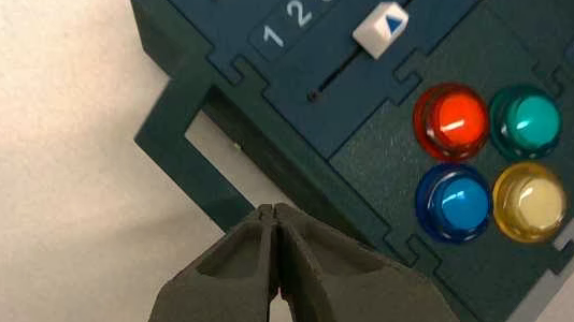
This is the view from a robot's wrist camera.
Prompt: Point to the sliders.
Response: (379,28)

